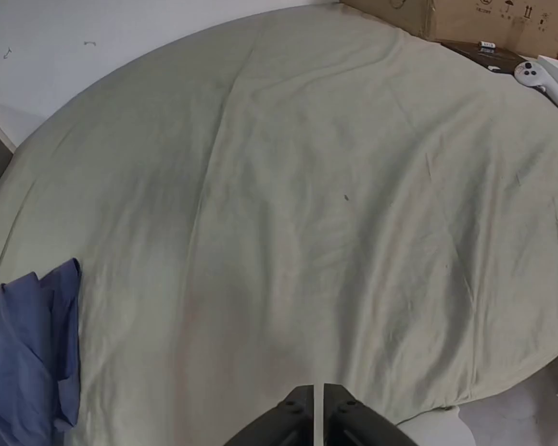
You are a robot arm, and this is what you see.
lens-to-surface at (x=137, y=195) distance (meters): 0.298
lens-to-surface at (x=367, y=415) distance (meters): 0.066
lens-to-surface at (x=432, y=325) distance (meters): 0.154
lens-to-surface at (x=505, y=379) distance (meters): 0.124
